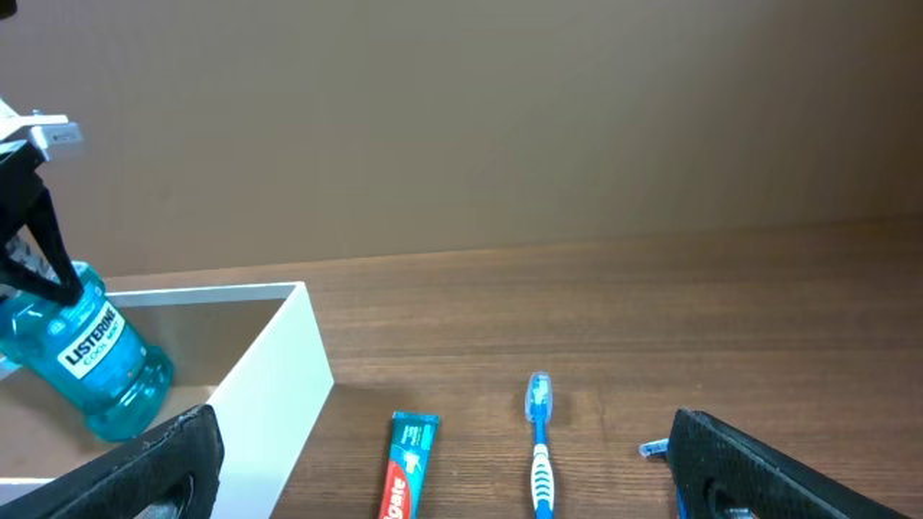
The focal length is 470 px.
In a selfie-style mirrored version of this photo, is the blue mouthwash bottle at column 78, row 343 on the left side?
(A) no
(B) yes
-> A
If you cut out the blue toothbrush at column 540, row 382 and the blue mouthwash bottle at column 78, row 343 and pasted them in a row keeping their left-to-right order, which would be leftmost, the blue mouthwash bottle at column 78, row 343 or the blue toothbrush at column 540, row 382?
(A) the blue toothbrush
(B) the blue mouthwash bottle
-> B
